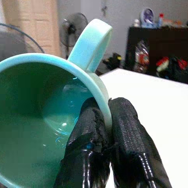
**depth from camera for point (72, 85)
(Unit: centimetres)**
Maybe 13.1 cm.

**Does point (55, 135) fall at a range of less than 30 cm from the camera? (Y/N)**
Y

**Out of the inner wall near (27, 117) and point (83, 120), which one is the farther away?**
My answer is the inner wall near (27, 117).

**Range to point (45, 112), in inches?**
I'd say 5.5 in.

